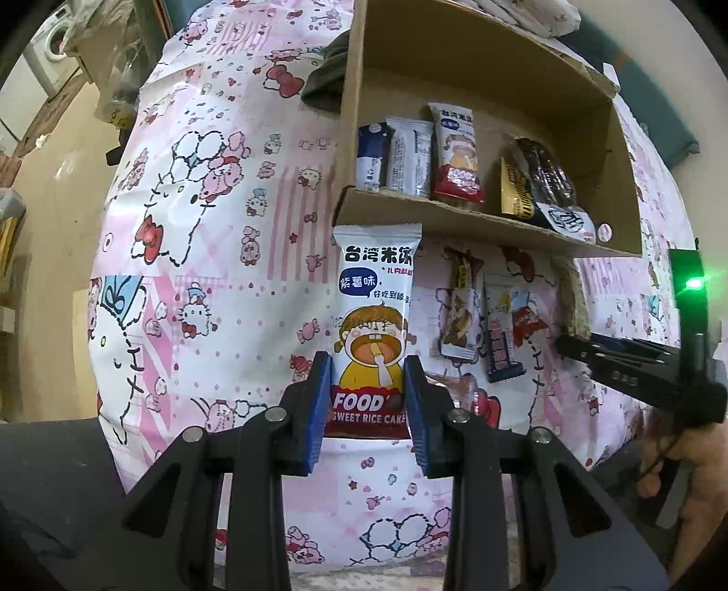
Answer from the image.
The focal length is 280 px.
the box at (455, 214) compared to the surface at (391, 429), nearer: surface at (391, 429)
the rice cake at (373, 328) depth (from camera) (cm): 11.8
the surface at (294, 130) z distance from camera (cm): 22.3
